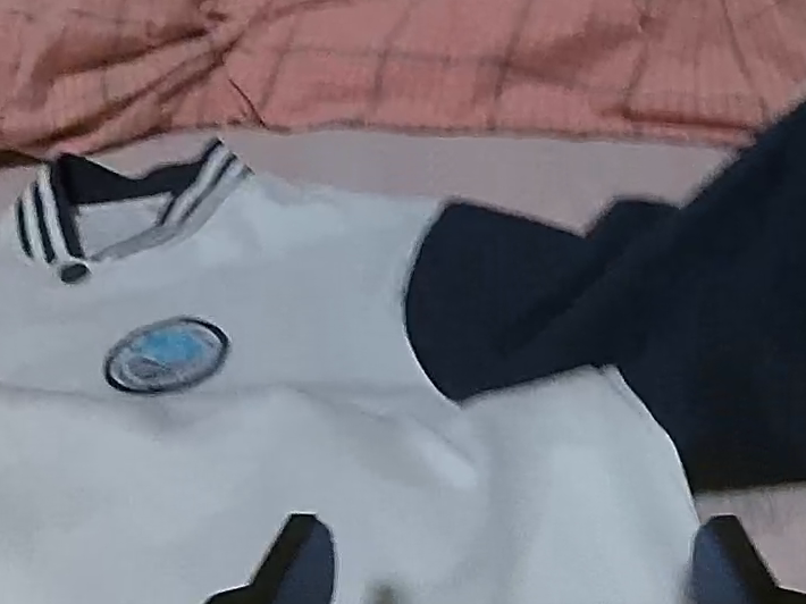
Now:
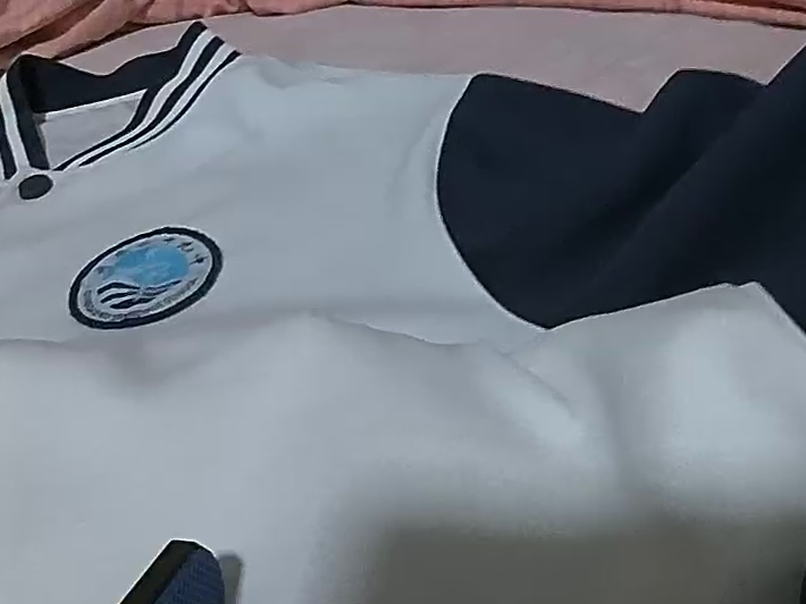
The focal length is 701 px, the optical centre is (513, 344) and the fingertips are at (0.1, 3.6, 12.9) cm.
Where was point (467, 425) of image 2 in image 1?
[395, 473]
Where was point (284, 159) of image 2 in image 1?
[283, 266]
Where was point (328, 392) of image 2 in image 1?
[298, 446]
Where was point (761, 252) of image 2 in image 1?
[645, 345]
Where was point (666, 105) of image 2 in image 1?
[600, 228]
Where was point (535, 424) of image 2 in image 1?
[446, 473]
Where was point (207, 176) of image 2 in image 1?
[218, 276]
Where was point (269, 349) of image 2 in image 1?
[258, 412]
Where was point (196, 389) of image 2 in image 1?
[205, 441]
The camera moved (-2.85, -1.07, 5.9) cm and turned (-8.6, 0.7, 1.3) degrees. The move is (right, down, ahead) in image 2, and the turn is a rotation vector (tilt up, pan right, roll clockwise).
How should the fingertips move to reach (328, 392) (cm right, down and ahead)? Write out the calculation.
In image 1: (298, 446)
Lens distortion: too large to triangulate
Depth ≈ 14.2 cm
Right of the camera = (x - centre x) × depth / focal length = (328 - 513) × 14.2 / 701 = -3.7 cm
Down from the camera = (y - centre y) × depth / focal length = (392 - 344) × 14.2 / 701 = 1.0 cm
From the fingertips = (right, down, depth) - fingertips = (-3.7, 1.0, 14.2) - (0.1, 3.6, 12.9) = (-3.8, -2.6, 1.3) cm
Is that point where the fingertips would close? no
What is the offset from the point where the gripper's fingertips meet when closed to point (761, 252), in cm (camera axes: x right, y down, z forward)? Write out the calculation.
In image 1: (645, 345)
Lens distortion: too large to triangulate
Depth ≈ 19.6 cm
Right of the camera ≈ 7.3 cm
Down from the camera ≈ -2.7 cm
From the fingertips = (right, down, depth) - fingertips = (7.3, -2.7, 19.6) - (0.1, 3.6, 12.9) = (7.2, -6.3, 6.7) cm
Is that point where the fingertips would close? no
